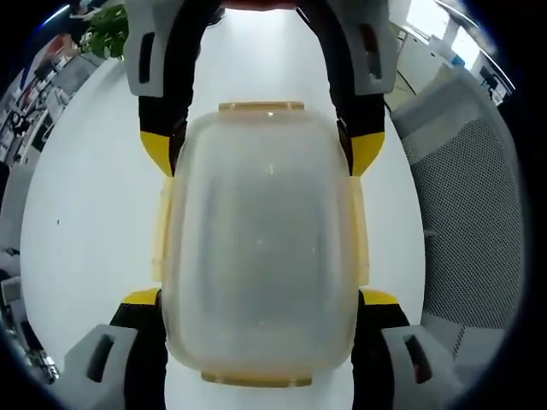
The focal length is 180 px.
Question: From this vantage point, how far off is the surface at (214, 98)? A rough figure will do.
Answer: Approximately 0.22 m

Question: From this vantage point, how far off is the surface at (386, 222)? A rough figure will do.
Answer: Approximately 0.16 m

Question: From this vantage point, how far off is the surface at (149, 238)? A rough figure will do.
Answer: Approximately 0.16 m

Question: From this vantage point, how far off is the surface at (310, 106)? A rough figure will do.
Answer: Approximately 0.21 m

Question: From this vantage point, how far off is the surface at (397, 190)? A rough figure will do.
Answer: Approximately 0.17 m

